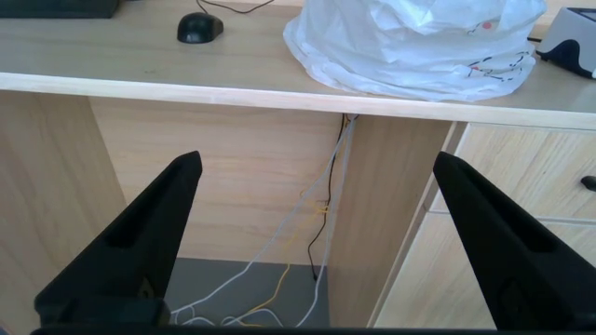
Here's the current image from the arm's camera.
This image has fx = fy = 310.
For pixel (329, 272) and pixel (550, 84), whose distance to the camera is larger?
pixel (329, 272)
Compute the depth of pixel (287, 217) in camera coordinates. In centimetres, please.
101 centimeters
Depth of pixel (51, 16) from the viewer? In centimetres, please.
47 centimeters
